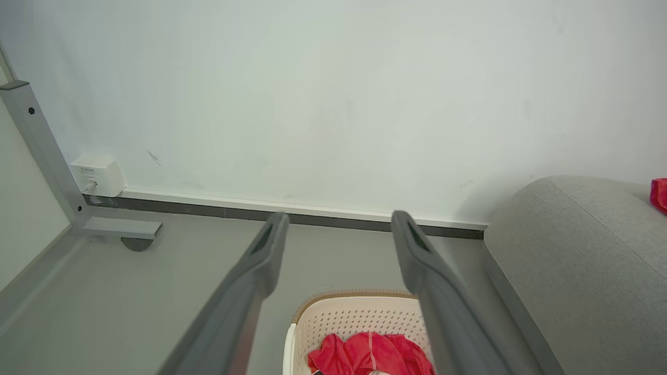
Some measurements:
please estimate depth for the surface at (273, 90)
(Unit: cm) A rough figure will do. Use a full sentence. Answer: Measured from the camera, the surface at (273, 90) is 56 cm away.
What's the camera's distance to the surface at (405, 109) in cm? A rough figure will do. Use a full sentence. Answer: In this image, the depth of the surface at (405, 109) is roughly 60 cm.
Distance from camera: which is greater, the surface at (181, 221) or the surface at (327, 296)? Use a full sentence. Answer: Measured from the camera, the farther of the surface at (181, 221) and the surface at (327, 296) is the surface at (181, 221).
